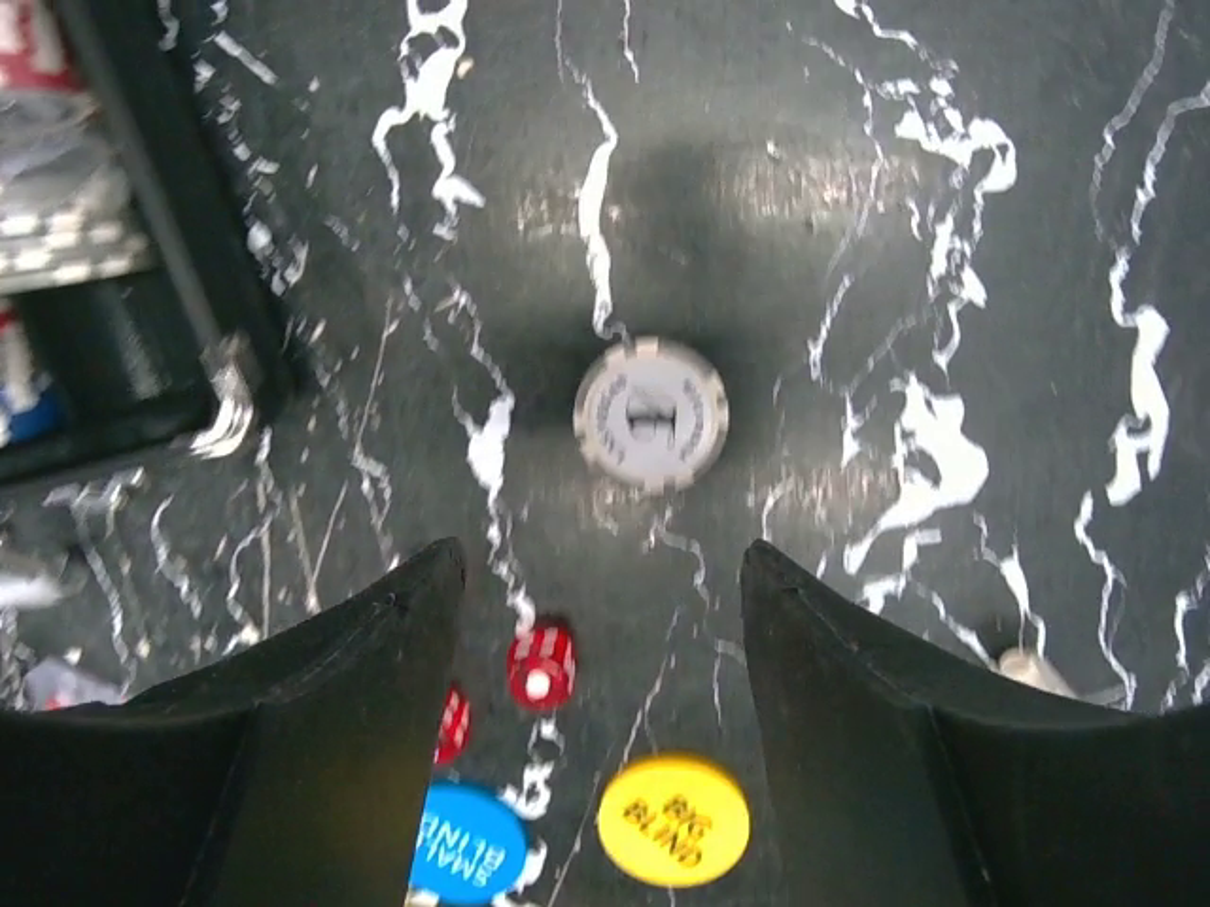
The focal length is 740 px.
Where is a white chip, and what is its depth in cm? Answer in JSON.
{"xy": [653, 420], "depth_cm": 19.2}
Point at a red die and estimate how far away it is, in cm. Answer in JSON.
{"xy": [539, 652], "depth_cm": 22.2}
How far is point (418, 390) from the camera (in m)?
0.212
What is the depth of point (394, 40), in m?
0.184
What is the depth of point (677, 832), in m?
0.246
